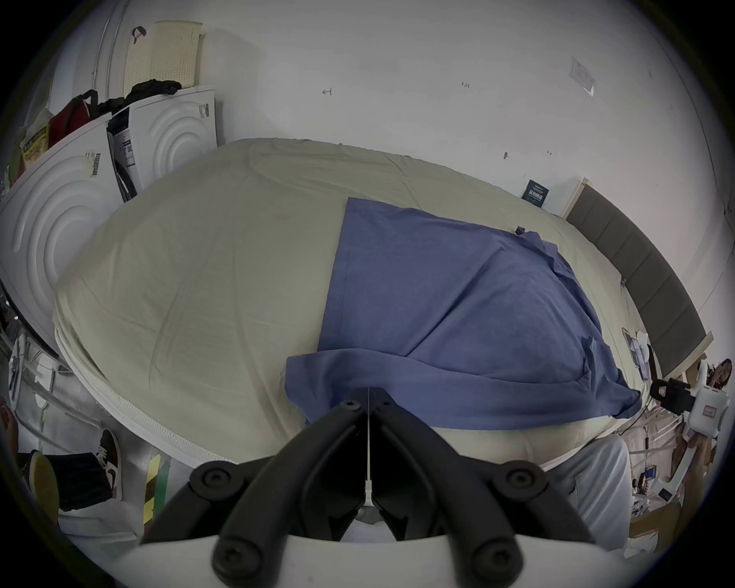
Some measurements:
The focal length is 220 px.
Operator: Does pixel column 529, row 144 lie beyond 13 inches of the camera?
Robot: Yep
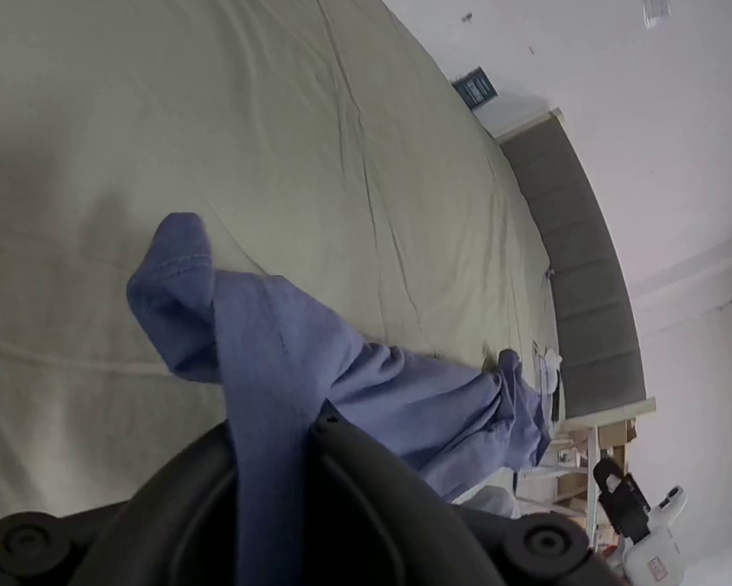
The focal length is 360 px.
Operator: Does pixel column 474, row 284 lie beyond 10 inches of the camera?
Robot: Yep
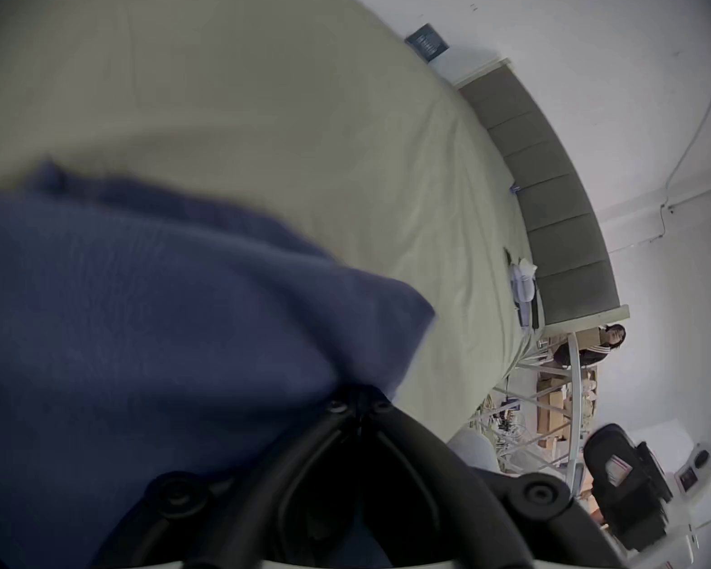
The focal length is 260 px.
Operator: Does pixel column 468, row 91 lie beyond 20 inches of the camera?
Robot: Yep
